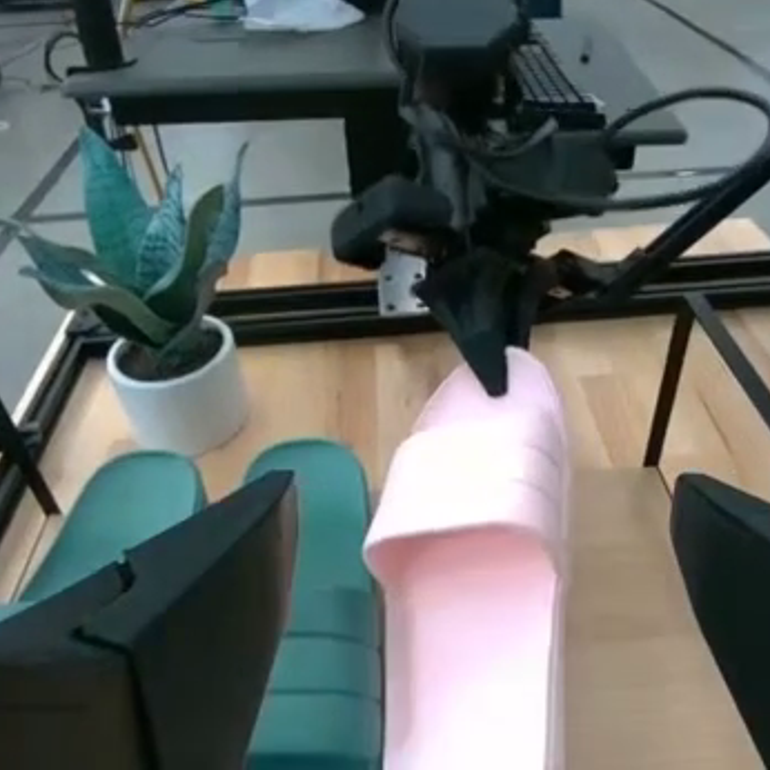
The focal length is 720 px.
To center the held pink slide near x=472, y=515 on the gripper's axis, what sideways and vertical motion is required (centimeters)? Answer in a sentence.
In the gripper's frame, pointing the fingers straight at the held pink slide near x=472, y=515 calls for a shift of 1.3cm to the right and 12.3cm down.
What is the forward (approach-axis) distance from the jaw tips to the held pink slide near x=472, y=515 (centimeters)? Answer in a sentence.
The gripper's remaining advance to be level with the held pink slide near x=472, y=515 is 20.2cm.
